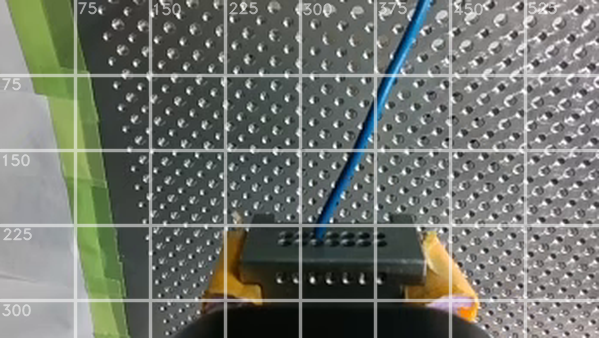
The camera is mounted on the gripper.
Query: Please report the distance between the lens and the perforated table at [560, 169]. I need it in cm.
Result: 41.7 centimeters
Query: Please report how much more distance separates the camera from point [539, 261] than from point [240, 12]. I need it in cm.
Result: 8.5 centimeters
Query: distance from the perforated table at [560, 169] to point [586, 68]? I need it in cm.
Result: 8.8 centimeters
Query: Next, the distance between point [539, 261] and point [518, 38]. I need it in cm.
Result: 21.7 centimeters
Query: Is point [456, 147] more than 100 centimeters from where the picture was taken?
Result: Nope
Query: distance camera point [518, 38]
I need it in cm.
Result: 36.6 centimeters
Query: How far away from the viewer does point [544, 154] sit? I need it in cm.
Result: 41.1 centimeters
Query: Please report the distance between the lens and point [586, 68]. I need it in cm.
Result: 37.0 centimeters
